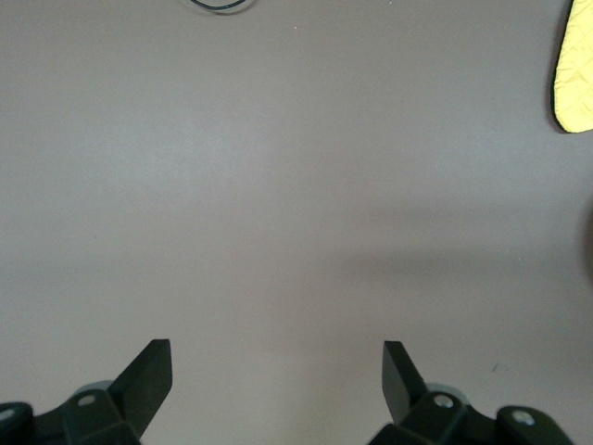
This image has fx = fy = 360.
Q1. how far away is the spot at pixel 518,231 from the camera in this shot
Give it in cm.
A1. I'd say 61.3 cm.

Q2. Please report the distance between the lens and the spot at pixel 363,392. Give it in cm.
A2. About 65.5 cm.

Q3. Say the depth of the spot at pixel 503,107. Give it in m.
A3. About 0.585 m from the camera.

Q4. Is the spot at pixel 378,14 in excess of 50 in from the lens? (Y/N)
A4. N

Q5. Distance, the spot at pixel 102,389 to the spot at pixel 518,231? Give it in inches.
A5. About 26.2 in.

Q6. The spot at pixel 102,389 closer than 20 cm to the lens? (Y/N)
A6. Y

